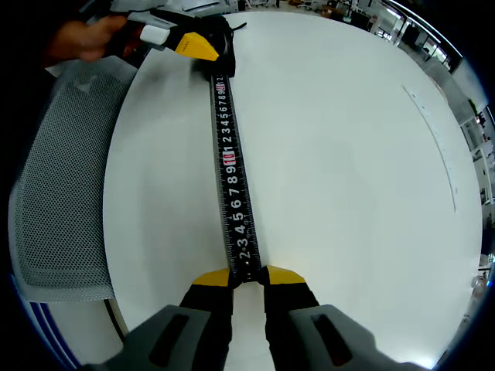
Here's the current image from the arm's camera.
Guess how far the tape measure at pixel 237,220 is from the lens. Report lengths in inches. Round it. Looks like 5in.
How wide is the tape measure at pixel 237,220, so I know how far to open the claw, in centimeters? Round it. 2cm wide.
